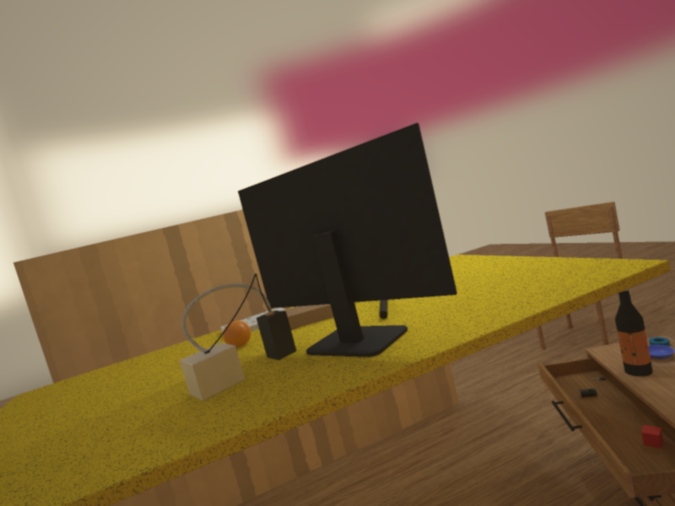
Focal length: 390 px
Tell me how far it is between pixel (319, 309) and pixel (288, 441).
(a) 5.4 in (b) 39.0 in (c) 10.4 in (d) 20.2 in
(b) 39.0 in

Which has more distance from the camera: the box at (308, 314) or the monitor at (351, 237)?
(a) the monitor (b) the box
(b) the box

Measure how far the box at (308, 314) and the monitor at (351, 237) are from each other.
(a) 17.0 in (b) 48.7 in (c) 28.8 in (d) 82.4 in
(a) 17.0 in

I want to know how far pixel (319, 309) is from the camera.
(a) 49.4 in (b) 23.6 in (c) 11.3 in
(a) 49.4 in

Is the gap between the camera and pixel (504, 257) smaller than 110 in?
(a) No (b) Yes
(b) Yes

